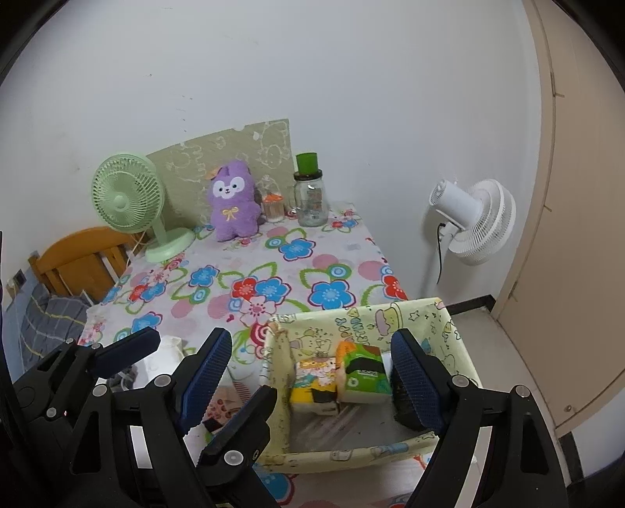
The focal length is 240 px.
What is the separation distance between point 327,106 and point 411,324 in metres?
0.600

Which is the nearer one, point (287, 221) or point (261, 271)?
point (261, 271)

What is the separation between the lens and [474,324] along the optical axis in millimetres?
1101

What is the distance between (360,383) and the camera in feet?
0.721

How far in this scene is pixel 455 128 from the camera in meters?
0.592

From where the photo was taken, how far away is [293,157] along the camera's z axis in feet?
2.111

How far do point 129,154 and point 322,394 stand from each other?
59.0cm

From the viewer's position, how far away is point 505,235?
0.488 metres

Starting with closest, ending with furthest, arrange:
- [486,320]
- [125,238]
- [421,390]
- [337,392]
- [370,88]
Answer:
[421,390] → [337,392] → [370,88] → [125,238] → [486,320]

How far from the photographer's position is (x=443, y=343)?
0.724 ft

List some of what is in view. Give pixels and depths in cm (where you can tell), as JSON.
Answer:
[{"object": "purple plush toy", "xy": [233, 205], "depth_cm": 58.4}, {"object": "worktop", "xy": [274, 258], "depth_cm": 52.4}, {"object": "white fan", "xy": [475, 221], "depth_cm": 58.0}, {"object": "fabric box", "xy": [438, 328], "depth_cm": 23.5}, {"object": "green tissue pack", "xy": [361, 373], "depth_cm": 23.0}, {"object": "glass jar", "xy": [311, 205]}]

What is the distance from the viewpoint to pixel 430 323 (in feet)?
0.833

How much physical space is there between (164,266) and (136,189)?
21.9 centimetres

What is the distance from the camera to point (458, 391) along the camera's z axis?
63mm

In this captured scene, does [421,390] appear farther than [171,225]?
No

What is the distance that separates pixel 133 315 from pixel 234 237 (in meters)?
0.334

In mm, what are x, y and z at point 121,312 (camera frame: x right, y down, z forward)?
(-434, 103, 420)

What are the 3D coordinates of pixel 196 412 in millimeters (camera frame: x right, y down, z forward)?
(-41, 52, 68)
